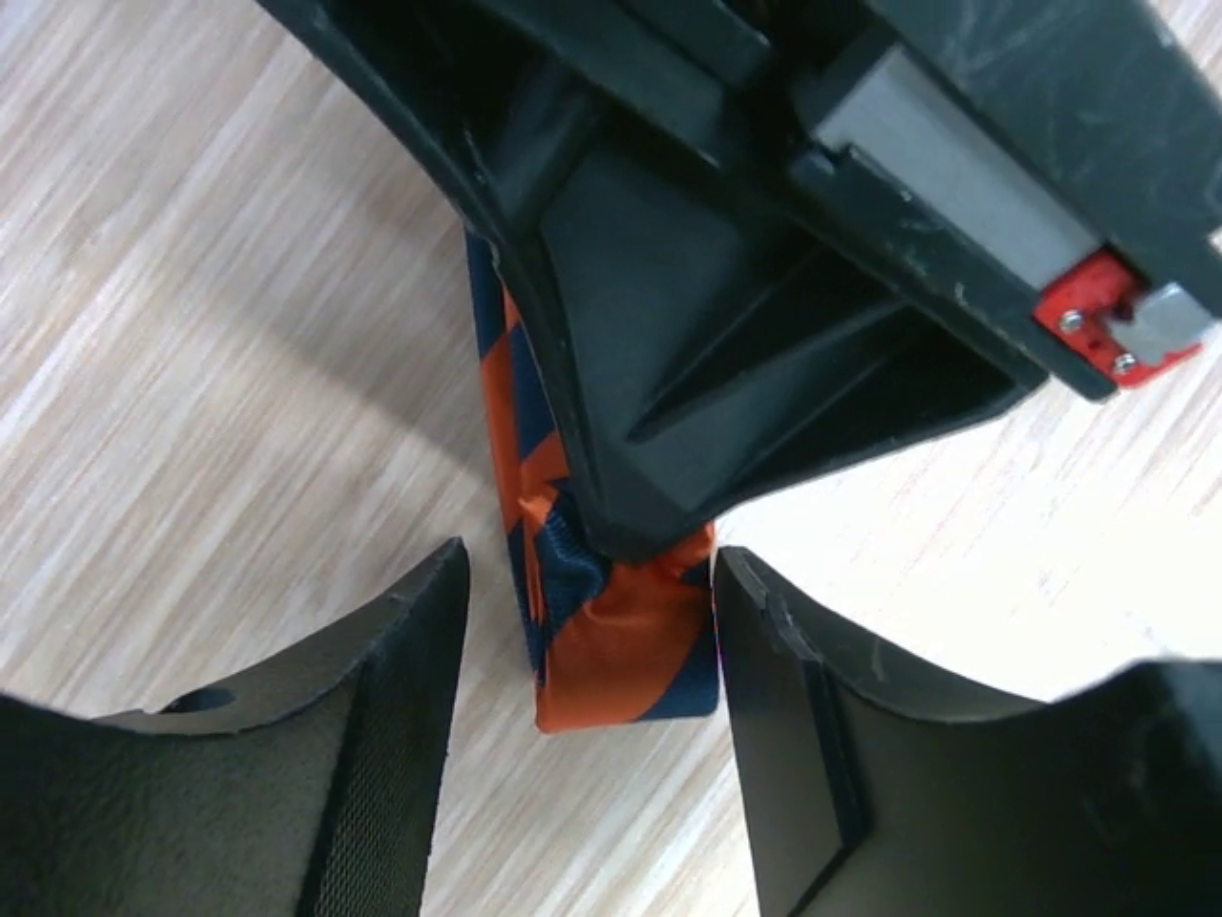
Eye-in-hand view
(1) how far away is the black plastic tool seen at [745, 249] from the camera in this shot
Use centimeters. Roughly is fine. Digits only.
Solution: 9
